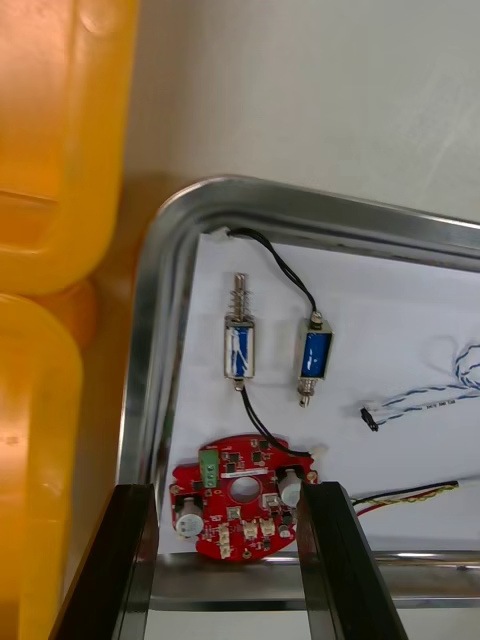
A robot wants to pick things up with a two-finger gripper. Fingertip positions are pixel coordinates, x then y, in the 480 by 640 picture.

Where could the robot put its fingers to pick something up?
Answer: [[276, 357], [340, 361]]

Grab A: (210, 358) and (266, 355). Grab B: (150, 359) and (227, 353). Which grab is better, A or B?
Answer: A

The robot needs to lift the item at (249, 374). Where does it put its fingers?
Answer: [[203, 349], [273, 345]]

